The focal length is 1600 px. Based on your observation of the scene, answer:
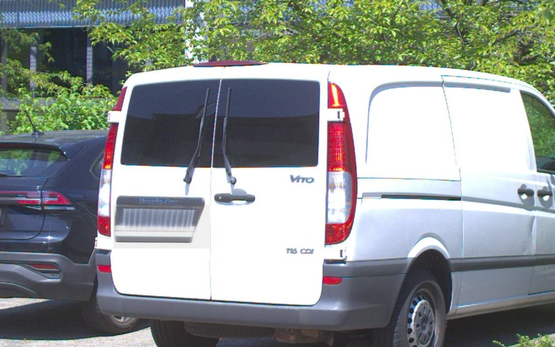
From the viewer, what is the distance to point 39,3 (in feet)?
107

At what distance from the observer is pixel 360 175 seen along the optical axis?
888cm

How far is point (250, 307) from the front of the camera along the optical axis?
30.0ft

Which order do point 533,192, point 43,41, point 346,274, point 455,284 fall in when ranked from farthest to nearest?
point 43,41
point 533,192
point 455,284
point 346,274

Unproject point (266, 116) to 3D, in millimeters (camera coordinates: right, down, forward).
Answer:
(-63, -325, 9152)

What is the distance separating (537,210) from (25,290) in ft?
11.8

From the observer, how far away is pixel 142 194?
9.61 metres

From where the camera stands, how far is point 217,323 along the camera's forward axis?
30.3 feet

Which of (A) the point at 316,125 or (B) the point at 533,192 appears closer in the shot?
(A) the point at 316,125

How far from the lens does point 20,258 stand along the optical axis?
11.2 meters

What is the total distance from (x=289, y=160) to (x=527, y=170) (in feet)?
7.95

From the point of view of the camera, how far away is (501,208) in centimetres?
1037

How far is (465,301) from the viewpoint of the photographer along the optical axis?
9933mm

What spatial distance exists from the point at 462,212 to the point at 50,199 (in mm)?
3067

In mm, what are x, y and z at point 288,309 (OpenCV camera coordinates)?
(63, 767, 9056)

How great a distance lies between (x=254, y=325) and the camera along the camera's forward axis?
911 centimetres

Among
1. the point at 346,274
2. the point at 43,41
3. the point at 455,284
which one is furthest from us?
the point at 43,41

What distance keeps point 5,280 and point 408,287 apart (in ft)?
11.0

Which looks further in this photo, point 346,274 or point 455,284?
point 455,284

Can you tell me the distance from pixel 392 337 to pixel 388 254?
52 cm

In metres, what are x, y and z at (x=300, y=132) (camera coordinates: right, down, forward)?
(0.13, -0.23, 9.02)

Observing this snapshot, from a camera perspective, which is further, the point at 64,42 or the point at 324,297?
the point at 64,42

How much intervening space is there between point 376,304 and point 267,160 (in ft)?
3.32
